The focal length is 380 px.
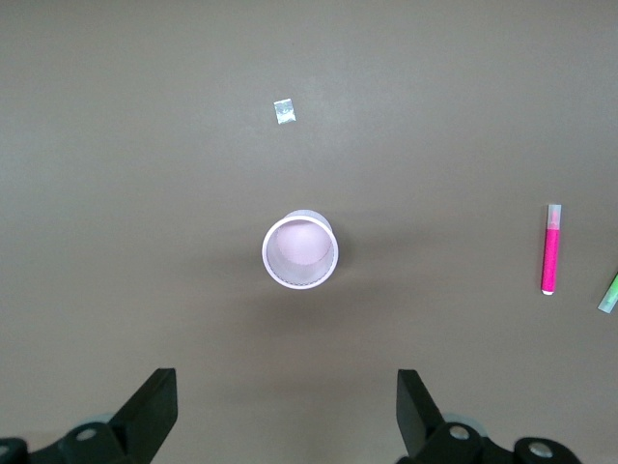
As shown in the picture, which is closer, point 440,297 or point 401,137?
point 401,137

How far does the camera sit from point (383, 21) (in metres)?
0.484

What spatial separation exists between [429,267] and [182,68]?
439 millimetres

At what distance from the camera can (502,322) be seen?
1.828 ft

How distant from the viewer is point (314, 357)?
0.572 meters

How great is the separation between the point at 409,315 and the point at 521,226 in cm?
20.4

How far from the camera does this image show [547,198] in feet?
1.716

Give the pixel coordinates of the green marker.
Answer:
(609, 290)

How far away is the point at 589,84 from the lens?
495mm

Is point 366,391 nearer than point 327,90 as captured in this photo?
No

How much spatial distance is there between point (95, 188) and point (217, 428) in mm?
414

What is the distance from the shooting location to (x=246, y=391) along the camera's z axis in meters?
0.585

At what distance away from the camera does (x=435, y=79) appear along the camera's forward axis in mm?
496

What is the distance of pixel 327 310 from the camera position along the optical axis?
21.97 inches

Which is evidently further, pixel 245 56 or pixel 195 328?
pixel 195 328

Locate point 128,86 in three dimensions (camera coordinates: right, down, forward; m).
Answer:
(-0.249, -0.203, 0.504)

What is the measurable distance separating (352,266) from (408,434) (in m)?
0.418

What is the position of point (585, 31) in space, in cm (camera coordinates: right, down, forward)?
(35.5, -26.6, 48.3)
